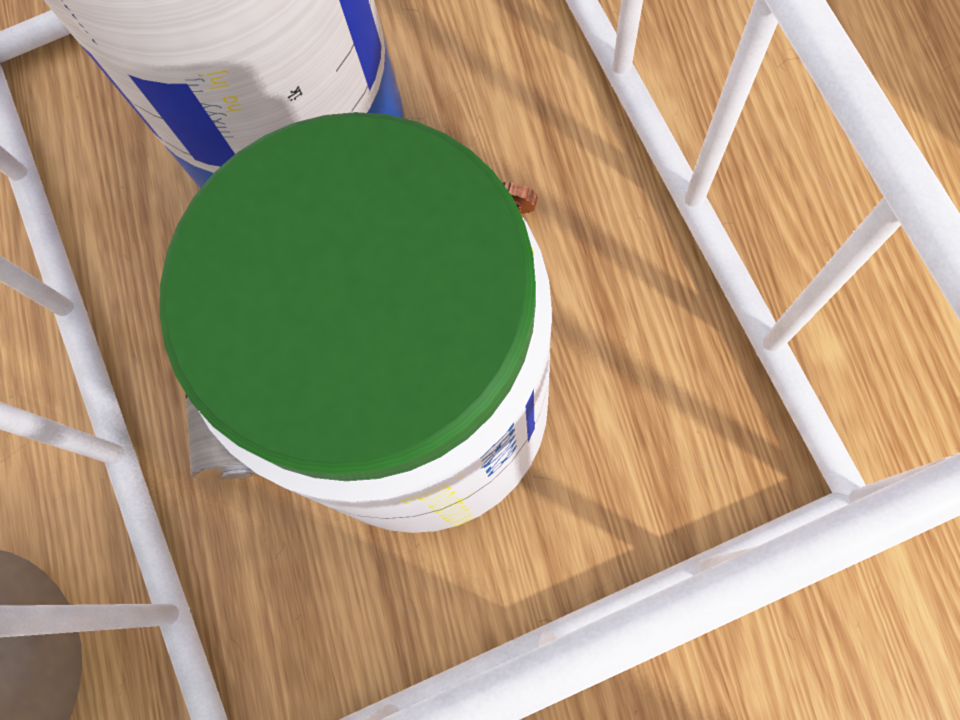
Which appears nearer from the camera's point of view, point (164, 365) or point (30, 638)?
point (30, 638)

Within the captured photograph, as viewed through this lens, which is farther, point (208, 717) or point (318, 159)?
point (208, 717)

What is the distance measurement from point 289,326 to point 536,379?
2.01 inches

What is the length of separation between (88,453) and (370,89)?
131 millimetres

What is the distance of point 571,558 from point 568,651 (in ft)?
0.410

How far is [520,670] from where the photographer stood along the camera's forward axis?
158 mm

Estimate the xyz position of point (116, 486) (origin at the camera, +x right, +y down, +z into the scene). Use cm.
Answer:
(-10.9, 3.8, 28.5)

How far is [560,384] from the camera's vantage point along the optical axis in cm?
29.5

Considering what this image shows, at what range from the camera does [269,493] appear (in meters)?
0.292

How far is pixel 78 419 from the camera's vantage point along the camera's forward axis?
302 millimetres

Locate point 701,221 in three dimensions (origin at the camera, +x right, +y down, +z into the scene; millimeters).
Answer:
(69, -43, 294)

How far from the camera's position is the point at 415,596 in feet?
0.925

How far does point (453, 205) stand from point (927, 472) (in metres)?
0.098

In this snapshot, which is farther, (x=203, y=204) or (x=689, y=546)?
(x=689, y=546)

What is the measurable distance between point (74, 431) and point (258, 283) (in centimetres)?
10.8

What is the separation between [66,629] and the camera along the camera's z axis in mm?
212

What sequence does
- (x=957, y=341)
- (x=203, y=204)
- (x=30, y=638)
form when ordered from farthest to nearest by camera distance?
1. (x=957, y=341)
2. (x=30, y=638)
3. (x=203, y=204)

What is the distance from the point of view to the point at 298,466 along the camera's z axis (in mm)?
174

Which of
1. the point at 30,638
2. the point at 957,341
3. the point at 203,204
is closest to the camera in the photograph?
the point at 203,204

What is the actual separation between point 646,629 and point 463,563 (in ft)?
0.430

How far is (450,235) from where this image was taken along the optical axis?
0.597ft

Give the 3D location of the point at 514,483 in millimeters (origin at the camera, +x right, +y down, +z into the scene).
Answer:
(10, 36, 273)

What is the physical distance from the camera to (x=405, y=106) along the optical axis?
12.67 inches
